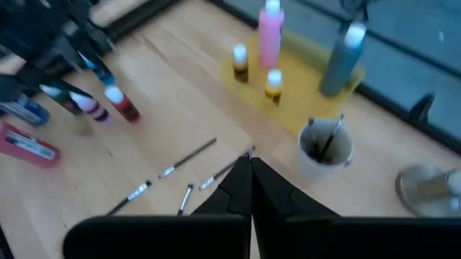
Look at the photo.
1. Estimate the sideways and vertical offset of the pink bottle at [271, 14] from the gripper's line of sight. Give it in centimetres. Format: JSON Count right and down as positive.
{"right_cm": 6.9, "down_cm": -10.4}
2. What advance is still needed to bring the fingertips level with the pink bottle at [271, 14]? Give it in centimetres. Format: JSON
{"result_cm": 40.3}
